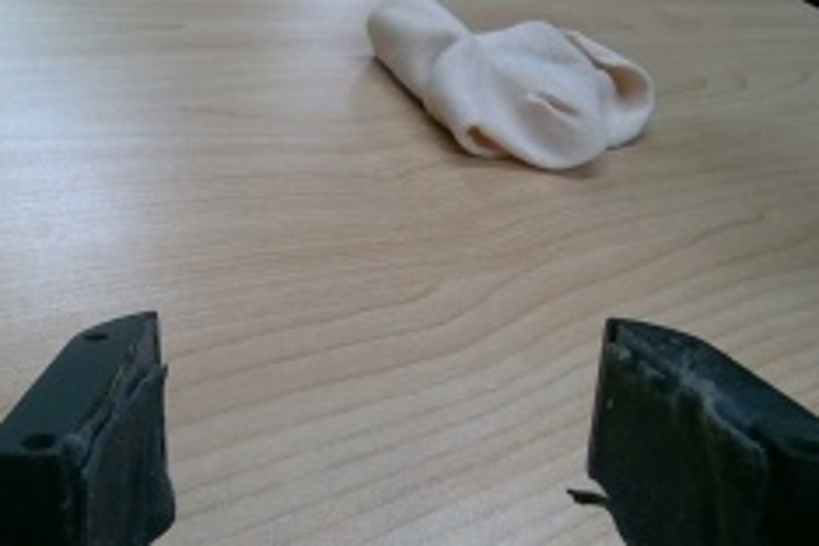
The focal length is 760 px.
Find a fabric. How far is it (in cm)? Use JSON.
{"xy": [533, 92], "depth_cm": 26.4}
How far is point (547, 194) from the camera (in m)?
0.251
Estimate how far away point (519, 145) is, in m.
0.255
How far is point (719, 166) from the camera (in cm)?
30.1
